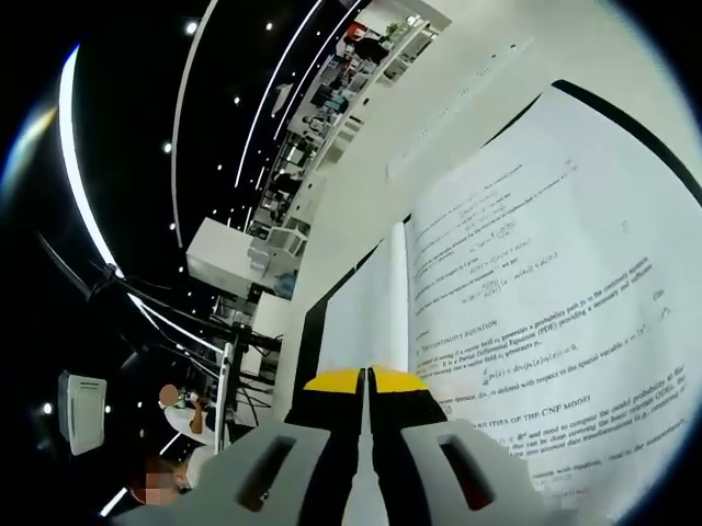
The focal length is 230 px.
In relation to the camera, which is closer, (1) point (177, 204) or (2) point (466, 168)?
(2) point (466, 168)

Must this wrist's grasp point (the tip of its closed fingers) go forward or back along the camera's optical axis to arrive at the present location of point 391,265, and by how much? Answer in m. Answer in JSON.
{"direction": "forward", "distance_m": 0.071}

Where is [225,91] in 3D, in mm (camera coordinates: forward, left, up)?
(2447, 2200, 2881)

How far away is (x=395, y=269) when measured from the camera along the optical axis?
18.8cm

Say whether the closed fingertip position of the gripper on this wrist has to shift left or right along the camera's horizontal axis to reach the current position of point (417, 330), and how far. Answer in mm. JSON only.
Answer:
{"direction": "right", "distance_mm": 31}

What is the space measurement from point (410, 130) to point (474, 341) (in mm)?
328

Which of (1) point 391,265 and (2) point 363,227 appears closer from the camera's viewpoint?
(1) point 391,265

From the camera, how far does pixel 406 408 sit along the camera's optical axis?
2.92 inches

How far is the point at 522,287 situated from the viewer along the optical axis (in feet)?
0.282

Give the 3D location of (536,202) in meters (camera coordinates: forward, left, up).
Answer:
(0.091, -0.091, 0.034)

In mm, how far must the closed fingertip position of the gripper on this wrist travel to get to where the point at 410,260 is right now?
90

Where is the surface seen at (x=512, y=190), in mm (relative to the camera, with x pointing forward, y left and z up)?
(107, -87, 45)

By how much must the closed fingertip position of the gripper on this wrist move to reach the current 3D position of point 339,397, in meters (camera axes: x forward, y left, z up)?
(-0.045, 0.012, 0.011)

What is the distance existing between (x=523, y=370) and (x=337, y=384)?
79 mm

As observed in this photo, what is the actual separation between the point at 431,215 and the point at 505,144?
0.080 m

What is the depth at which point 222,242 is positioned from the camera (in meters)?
4.013

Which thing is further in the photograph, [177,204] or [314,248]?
[177,204]

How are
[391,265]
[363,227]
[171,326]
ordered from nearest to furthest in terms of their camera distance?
1. [391,265]
2. [363,227]
3. [171,326]

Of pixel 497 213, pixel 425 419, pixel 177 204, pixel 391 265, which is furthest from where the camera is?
pixel 177 204

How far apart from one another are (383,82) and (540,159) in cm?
236.9

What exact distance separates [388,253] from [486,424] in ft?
0.543

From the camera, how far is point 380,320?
184 millimetres

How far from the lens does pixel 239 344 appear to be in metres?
0.501

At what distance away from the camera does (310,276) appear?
50.7 cm

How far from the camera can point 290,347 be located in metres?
0.456

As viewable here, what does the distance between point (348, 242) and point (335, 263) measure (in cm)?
4.4

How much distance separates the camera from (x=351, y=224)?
1.275 ft
